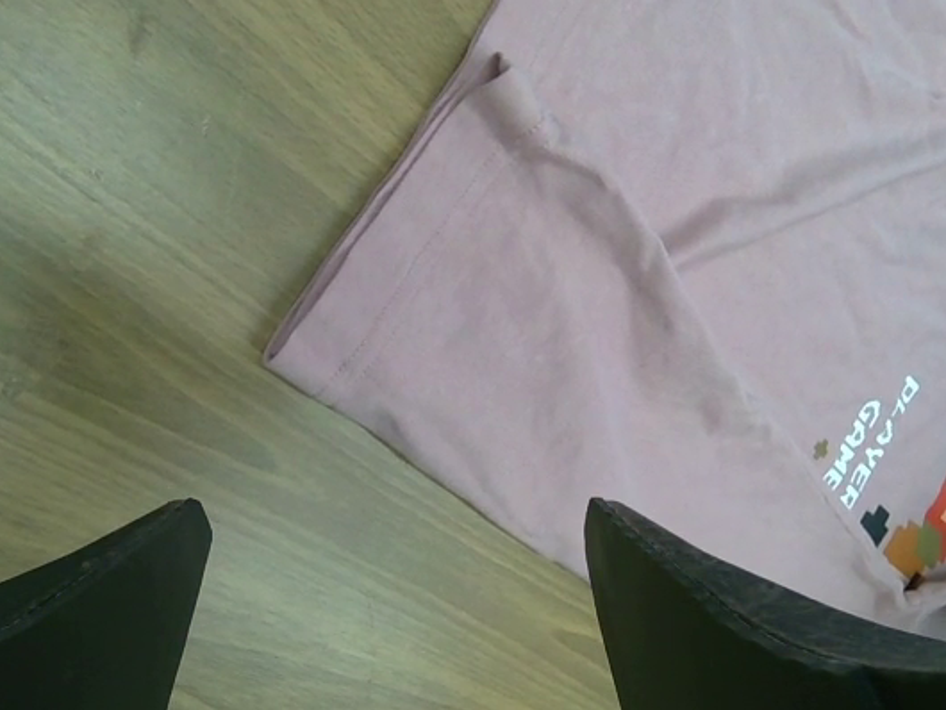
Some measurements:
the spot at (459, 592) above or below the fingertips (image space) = below
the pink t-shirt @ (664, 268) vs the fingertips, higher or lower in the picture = higher
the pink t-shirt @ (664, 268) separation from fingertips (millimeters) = 186
